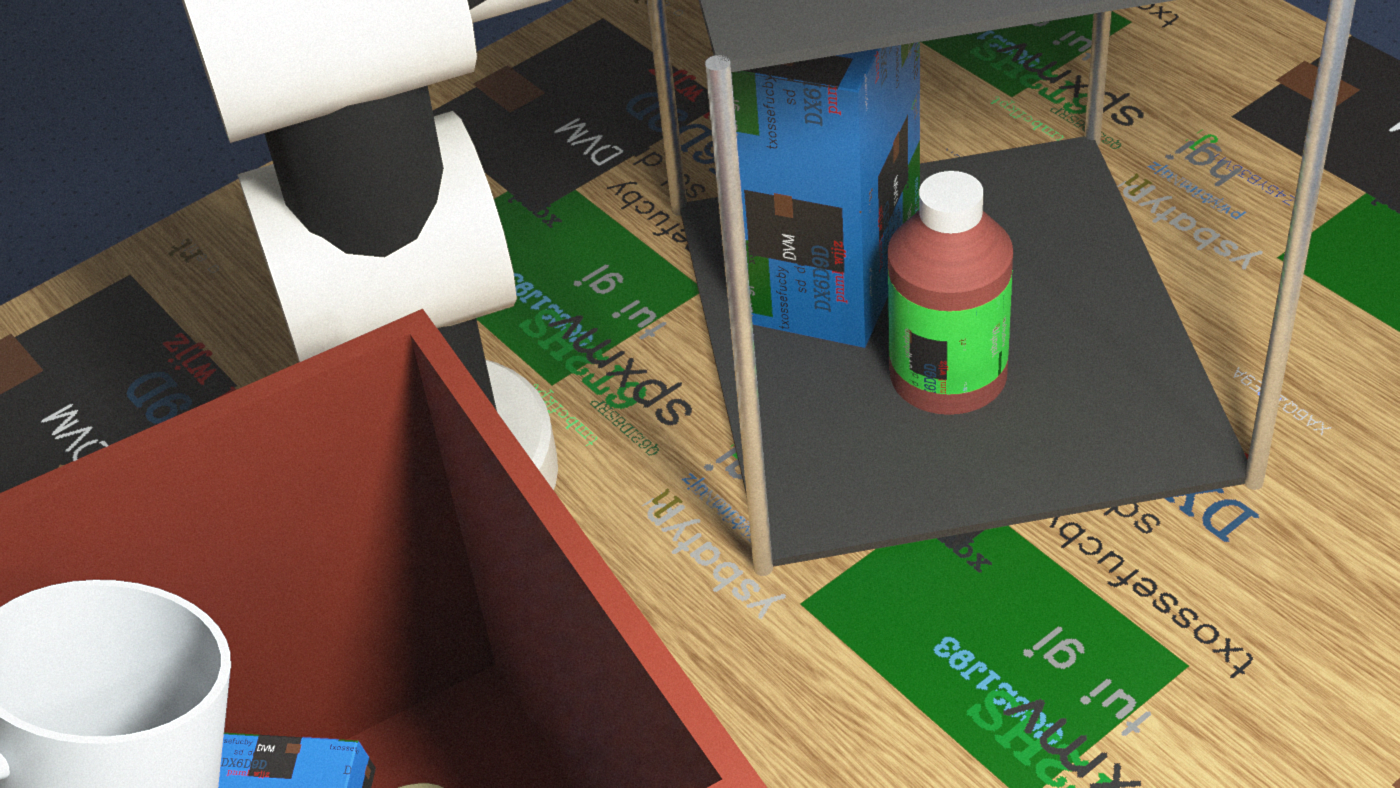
How much jaw opening does the bottle seen at (949,299) require? Answer in a sentence. Answer: The width across the bottle seen at (949,299) works out to 5.9 cm.
How far does the camera sit from the bottle seen at (949,299)? Answer in a sentence. Answer: The distance between the camera and the bottle seen at (949,299) comes out to 95.1 cm.
What depth does the camera see the box seen at (827,185) at? Answer in a sentence. Answer: The box seen at (827,185) is at a depth of 97.3 cm.
